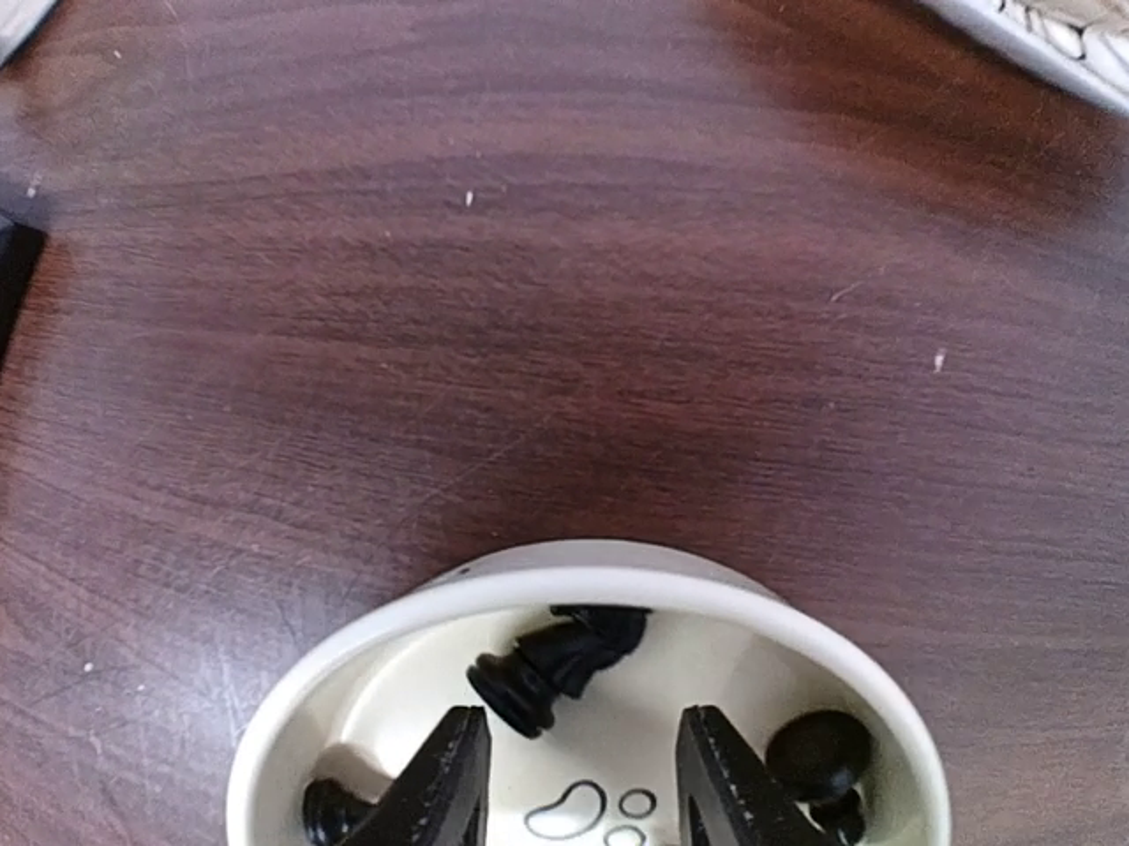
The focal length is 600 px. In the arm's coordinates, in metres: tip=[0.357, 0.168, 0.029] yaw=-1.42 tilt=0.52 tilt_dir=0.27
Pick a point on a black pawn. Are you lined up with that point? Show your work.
Black pawn: pixel (554, 660)
Spot straight below the gripper: (587, 710)
Offset right in the picture ≈ -0.006 m
Offset up in the picture ≈ 0.013 m
Picture right, in the arm's axes = (cos(yaw), sin(yaw)) = (cos(-1.42), sin(-1.42)) = (0.150, -0.989)
Picture up, in the arm's axes = (-sin(yaw), cos(yaw)) = (0.989, 0.150)
Move = offset right · picture right + offset up · picture up = -0.006 · (0.150, -0.989) + 0.013 · (0.989, 0.150) = (0.012, 0.008) m
Goal = tip + move = (0.357, 0.168) + (0.012, 0.008) = (0.369, 0.176) m
Length of the move = √(0.012² + 0.008²) = 0.014 m
Lined up (within 0.02 m)? 0.014 < 0.02, so yes
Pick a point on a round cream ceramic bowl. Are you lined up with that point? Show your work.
Round cream ceramic bowl: pixel (355, 709)
Spot straight below the gripper: (587, 710)
Offset right in the picture ≈ -0.046 m
Offset up in the picture ≈ -0.001 m
Picture right, in the arm's axes = (cos(yaw), sin(yaw)) = (cos(-1.42), sin(-1.42)) = (0.150, -0.989)
Picture up, in the arm's axes = (-sin(yaw), cos(yaw)) = (0.989, 0.150)
Move = offset right · picture right + offset up · picture up = -0.046 · (0.150, -0.989) + (-0.001) · (0.989, 0.150) = (-0.008, 0.045) m
Goal = tip + move = (0.357, 0.168) + (-0.008, 0.045) = (0.349, 0.213) m
Length of the move = √((-0.008)² + 0.045²) = 0.046 m
Lined up (within 0.02 m)? 0.046 ≥ 0.02, so no
